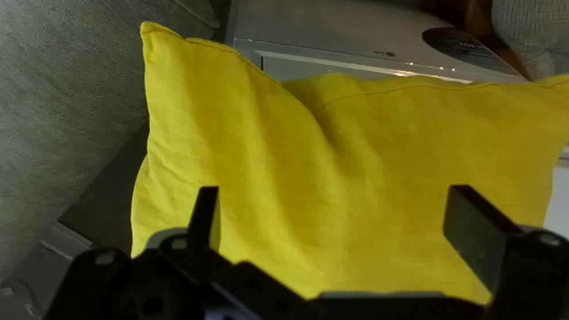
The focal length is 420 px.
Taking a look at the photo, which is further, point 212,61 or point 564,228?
point 564,228

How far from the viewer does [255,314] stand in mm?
83

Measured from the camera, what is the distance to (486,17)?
88.1 cm

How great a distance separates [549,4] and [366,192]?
0.680 m

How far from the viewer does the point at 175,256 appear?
109 millimetres

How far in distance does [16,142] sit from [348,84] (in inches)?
18.08

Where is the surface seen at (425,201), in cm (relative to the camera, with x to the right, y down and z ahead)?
(10.8, 3.2, 33.4)

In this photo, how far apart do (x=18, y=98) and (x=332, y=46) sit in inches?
16.71

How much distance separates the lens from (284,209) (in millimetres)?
312

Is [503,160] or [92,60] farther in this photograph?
[92,60]

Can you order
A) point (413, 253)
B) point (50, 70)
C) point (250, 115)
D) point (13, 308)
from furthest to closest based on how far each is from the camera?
point (13, 308)
point (50, 70)
point (413, 253)
point (250, 115)

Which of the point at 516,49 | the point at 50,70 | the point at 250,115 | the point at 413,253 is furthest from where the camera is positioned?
the point at 516,49

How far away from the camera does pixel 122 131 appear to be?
599 mm

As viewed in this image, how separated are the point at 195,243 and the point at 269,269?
21.9 centimetres

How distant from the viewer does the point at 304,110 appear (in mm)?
321

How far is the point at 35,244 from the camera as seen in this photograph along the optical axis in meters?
0.702

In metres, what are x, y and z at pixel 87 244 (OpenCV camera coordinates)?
(-0.564, 0.242, 1.178)

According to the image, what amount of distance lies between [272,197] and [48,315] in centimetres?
22.7

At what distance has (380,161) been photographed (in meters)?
0.324

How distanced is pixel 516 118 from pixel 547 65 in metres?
0.589

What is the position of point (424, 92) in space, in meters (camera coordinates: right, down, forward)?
(0.115, -0.056, 0.355)

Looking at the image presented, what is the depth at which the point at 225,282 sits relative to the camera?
0.092m

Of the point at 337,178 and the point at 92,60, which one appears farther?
the point at 92,60
